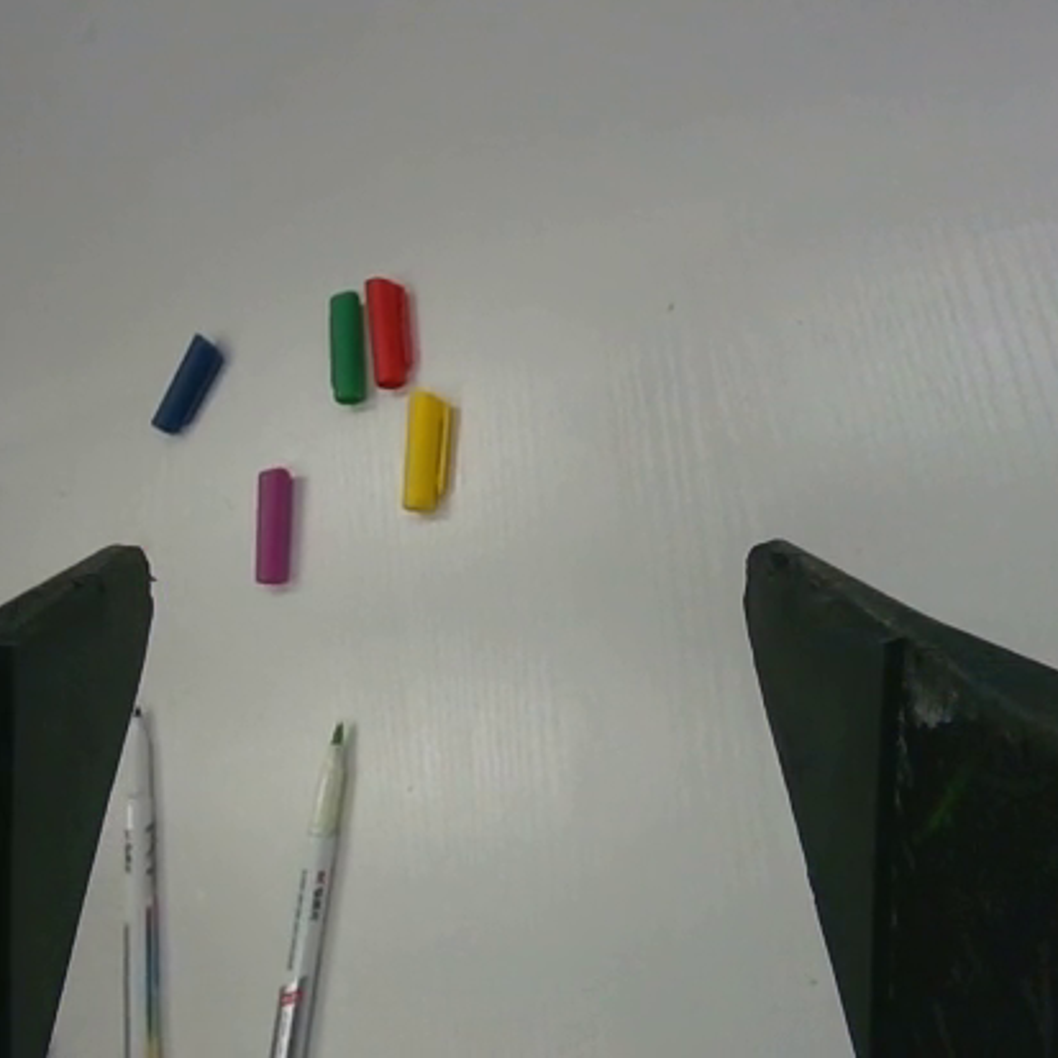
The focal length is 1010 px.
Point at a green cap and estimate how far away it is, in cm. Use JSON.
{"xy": [347, 329], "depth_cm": 37.3}
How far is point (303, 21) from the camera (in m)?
0.437
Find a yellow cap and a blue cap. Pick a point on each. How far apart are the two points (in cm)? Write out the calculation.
Yellow cap: pixel (426, 411), depth ≈ 34.6 cm
Blue cap: pixel (198, 367), depth ≈ 40.4 cm
Difference in the image plane ≈ 9.5 cm
Depth difference = 40.4 - 34.6 = 5.8 cm
Straight-line distance = sqrt(difference in the image plane^2 + depth difference^2) = sqrt(9.5^2 + 5.8^2) = 11.1 cm
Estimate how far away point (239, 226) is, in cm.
42.4
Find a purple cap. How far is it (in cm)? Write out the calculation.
Position in the image: (272, 552)
Edges: (272, 582), (276, 470)
Apparent size = sqrt((276 - 272)^2 + (582 - 470)^2) = 112 px
Actual size ≈ 4.1 cm
Depth = focal length * actual size / apparent size = 1010 * 4.1 / 112 = 37.0 cm
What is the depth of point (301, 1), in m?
0.441
